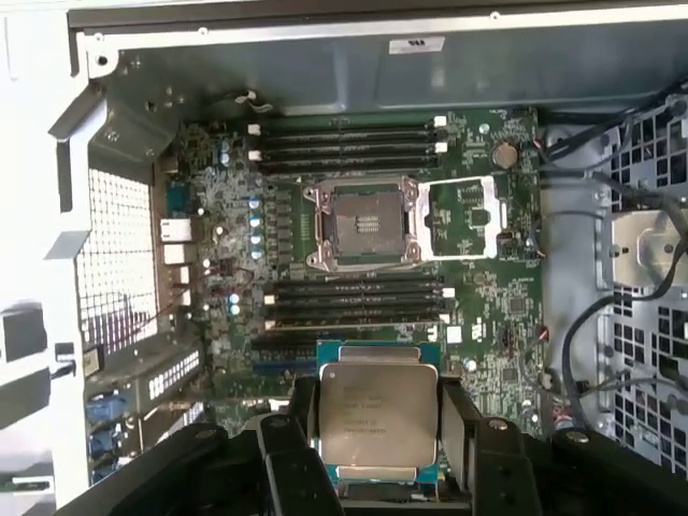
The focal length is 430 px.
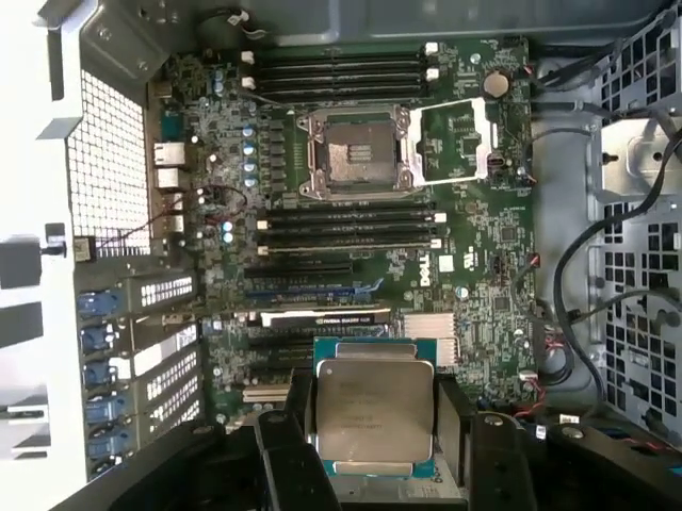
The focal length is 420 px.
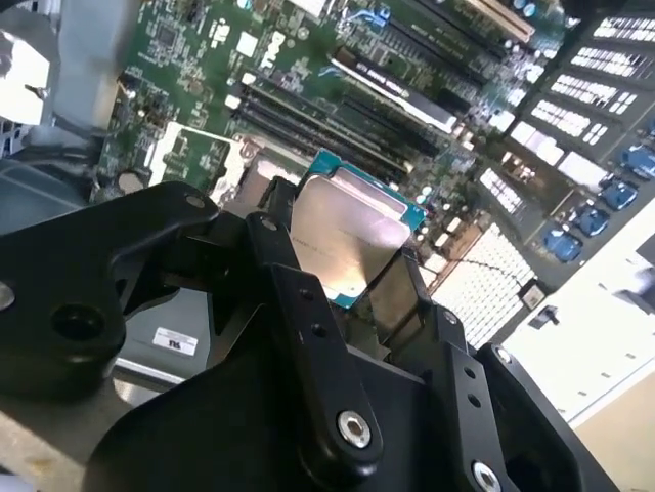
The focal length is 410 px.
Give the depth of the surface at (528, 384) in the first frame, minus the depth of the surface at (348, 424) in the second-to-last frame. 20.4 cm
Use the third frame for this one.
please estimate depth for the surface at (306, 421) 6.2 cm
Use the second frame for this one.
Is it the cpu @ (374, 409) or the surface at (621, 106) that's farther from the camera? the surface at (621, 106)
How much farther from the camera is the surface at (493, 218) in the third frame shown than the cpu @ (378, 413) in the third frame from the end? 17.4 cm
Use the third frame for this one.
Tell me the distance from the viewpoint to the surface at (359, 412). 6.5 cm
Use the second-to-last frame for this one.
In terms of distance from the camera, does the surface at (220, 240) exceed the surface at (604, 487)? yes
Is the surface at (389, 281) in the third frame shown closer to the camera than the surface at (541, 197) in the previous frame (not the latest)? yes
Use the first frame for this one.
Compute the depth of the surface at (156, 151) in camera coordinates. 29.5 cm
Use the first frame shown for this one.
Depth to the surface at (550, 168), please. 36.7 cm
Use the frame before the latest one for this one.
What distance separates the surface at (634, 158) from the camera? 26.9 cm
